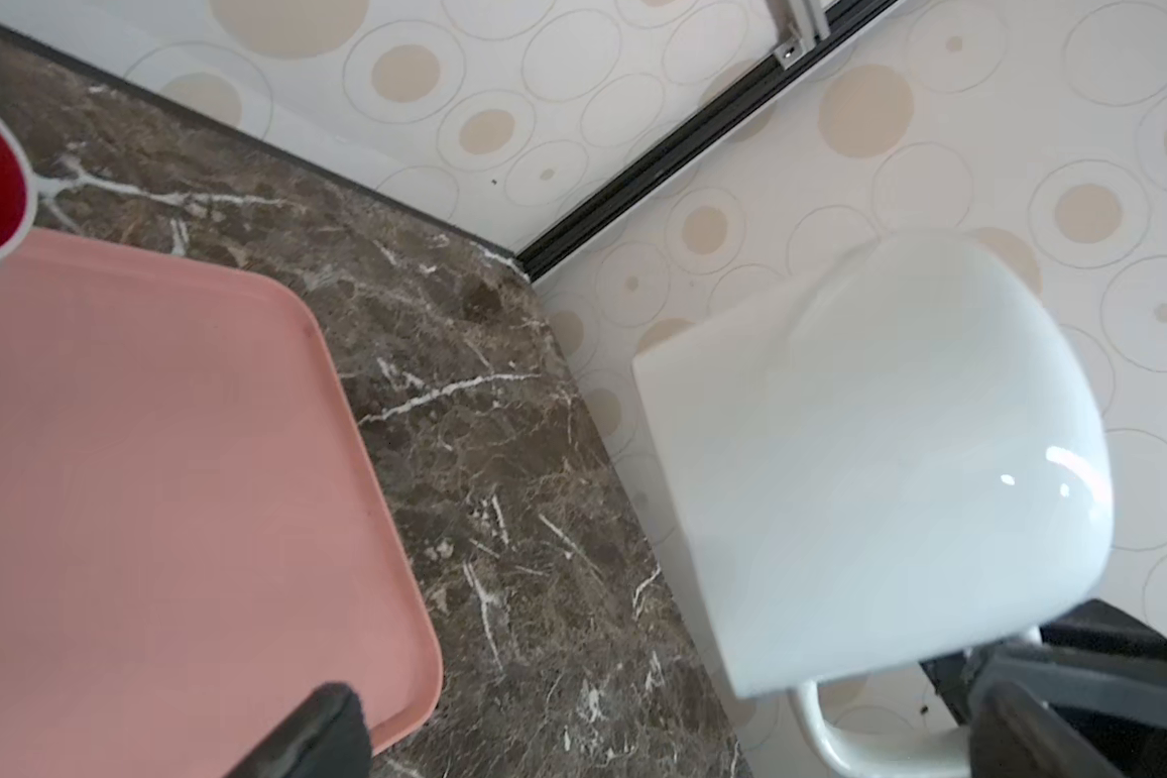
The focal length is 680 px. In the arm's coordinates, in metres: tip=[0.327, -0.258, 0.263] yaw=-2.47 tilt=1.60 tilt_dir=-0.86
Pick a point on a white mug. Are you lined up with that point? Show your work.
White mug: pixel (869, 418)
Spot straight below the gripper: below the image
Offset right in the image ≈ 0.012 m
Offset up in the image ≈ 0.052 m
Image right, in the arm's axes = (cos(yaw), sin(yaw)) = (cos(-2.47), sin(-2.47)) = (-0.783, -0.622)
Image up, in the arm's axes = (-sin(yaw), cos(yaw)) = (0.622, -0.783)
Move = offset right × image right + offset up × image up = 0.012 × (-0.783, -0.622) + 0.052 × (0.622, -0.783) = (0.023, -0.048) m
Goal = tip + move = (0.327, -0.258) + (0.023, -0.048) = (0.350, -0.306) m
Distance to move = √(0.023² + (-0.048)²) = 0.053 m
Lined up (within 0.02 m)? 0.053 ≥ 0.02, so no
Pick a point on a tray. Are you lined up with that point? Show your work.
Tray: pixel (56, 552)
Spot straight below the gripper: below the image
Offset right in the image ≈ -0.059 m
Offset up in the image ≈ 0.148 m
Image right, in the arm's axes = (cos(yaw), sin(yaw)) = (cos(-2.47), sin(-2.47)) = (-0.783, -0.622)
Image up, in the arm's axes = (-sin(yaw), cos(yaw)) = (0.622, -0.783)
Move = offset right × image right + offset up × image up = -0.059 × (-0.783, -0.622) + 0.148 × (0.622, -0.783) = (0.138, -0.079) m
Goal = tip + move = (0.327, -0.258) + (0.138, -0.079) = (0.465, -0.337) m
Distance to move = √(0.138² + (-0.079)²) = 0.159 m
Lined up (within 0.02 m)? 0.159 ≥ 0.02, so no
